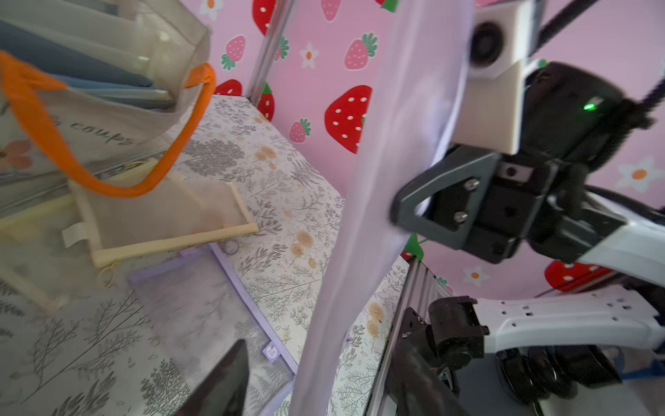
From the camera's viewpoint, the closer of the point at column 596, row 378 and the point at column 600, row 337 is the point at column 600, row 337.
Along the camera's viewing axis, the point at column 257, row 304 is 13.6 in out.
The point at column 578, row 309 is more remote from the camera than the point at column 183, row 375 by 2.9 in.
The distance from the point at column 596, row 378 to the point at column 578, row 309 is 10.1 in.
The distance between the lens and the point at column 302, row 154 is 29.8 in.
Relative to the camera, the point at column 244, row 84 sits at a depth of 29.2 in.
